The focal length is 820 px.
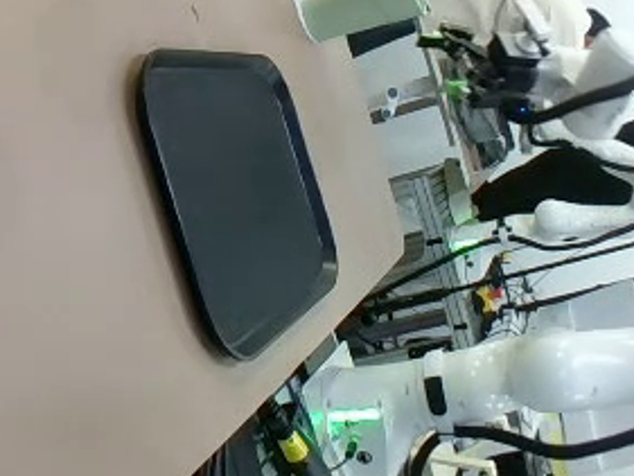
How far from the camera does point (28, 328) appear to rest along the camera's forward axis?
0.437 metres

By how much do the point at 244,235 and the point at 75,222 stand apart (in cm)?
28.1

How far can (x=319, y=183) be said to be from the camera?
1.023 metres

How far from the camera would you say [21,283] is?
441mm

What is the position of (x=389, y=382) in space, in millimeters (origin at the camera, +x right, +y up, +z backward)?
(100, -198, -1113)

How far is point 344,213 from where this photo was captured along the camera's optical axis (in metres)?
1.084

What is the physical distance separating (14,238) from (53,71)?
0.459 feet

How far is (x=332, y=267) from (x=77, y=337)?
51.0 centimetres

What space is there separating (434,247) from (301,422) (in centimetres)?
135.1

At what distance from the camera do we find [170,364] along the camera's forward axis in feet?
1.905

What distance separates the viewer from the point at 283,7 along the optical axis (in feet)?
3.494

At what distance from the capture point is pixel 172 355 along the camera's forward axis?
58.3 cm

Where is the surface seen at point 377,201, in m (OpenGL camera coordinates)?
(0.096, 0.057, -1.288)

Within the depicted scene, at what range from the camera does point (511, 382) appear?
1042 mm

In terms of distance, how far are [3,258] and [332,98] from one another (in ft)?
2.645

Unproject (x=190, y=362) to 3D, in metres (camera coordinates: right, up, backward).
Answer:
(-0.095, -0.094, -0.609)

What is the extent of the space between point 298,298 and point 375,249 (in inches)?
14.08

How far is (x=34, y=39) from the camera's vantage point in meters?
0.514
